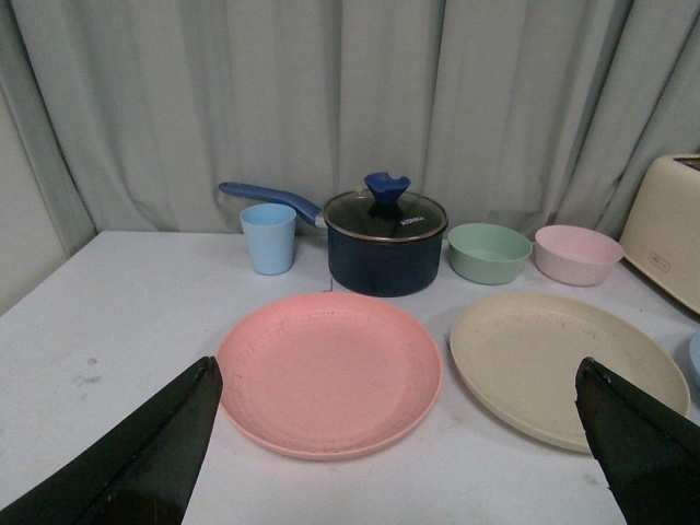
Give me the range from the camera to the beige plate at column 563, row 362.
470mm
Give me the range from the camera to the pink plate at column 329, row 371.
456mm
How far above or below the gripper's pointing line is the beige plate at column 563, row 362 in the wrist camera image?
253mm down
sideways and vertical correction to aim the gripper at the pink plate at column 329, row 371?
29mm to the left / 251mm down
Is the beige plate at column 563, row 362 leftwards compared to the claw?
no
